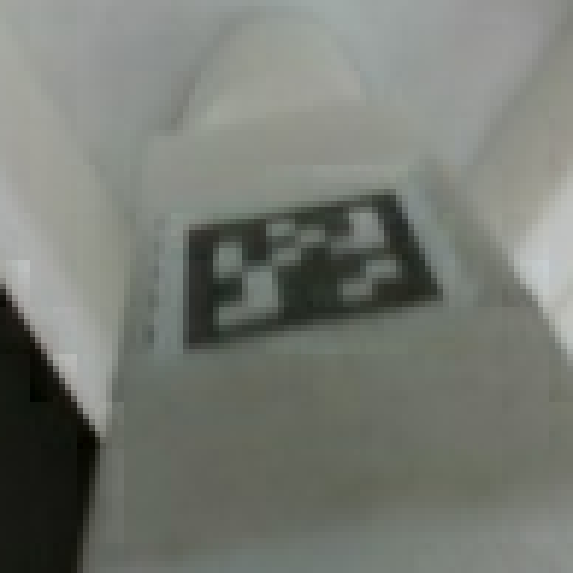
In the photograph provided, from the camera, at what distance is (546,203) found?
4.90 inches

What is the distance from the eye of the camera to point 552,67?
14.1cm

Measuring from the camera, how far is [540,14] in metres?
0.143

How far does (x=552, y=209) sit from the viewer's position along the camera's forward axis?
0.124 meters

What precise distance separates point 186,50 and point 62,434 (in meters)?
0.044

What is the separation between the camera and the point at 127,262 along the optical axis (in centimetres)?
14.5

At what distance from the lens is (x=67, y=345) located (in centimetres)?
13.3

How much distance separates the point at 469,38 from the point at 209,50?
40 mm

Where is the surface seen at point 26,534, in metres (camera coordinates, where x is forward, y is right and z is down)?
(0.162, -0.045, 0.024)

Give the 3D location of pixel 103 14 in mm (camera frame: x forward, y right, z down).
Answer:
(143, -28, -24)

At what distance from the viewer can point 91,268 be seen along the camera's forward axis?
0.449 ft

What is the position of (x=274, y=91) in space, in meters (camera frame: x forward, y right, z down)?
(0.135, -0.002, -0.016)

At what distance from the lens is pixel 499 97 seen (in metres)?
0.146

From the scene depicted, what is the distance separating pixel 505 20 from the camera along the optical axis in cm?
14.3
